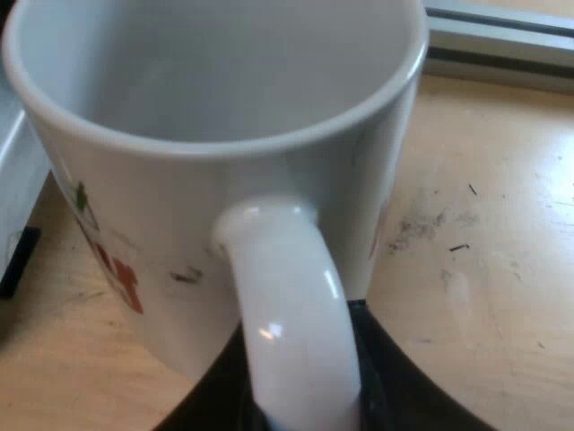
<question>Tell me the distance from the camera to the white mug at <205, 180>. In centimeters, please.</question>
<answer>about 10.0 centimeters</answer>
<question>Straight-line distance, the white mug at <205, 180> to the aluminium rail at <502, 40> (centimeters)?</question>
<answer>about 26.1 centimeters</answer>
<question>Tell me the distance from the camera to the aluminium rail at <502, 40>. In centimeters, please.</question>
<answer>about 30.6 centimeters</answer>
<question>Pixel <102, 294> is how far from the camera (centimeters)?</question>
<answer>about 23.5 centimeters</answer>
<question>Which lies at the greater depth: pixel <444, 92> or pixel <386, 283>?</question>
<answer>pixel <444, 92></answer>
